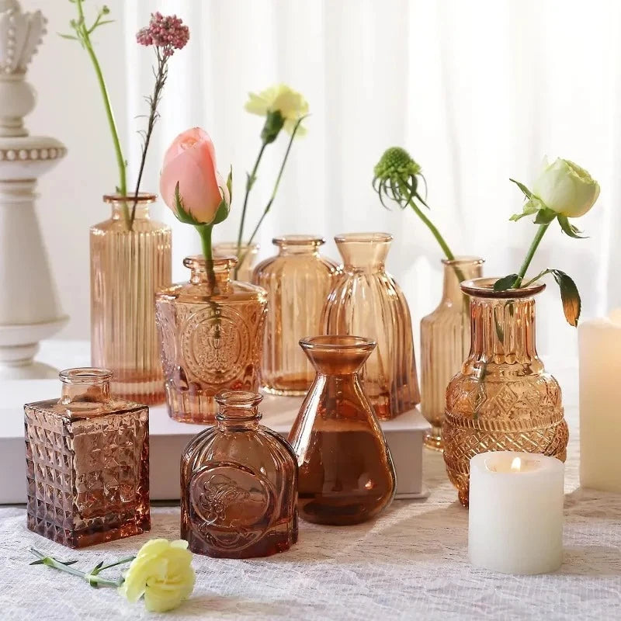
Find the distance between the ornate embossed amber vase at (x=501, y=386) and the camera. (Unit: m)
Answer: 0.96
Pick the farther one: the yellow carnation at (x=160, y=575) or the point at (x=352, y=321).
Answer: point at (x=352, y=321)
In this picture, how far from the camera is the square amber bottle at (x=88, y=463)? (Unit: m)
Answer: 0.92
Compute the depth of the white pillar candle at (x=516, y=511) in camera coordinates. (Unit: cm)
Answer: 88
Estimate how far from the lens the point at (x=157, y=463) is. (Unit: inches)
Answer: 40
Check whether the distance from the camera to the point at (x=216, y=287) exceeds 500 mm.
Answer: yes
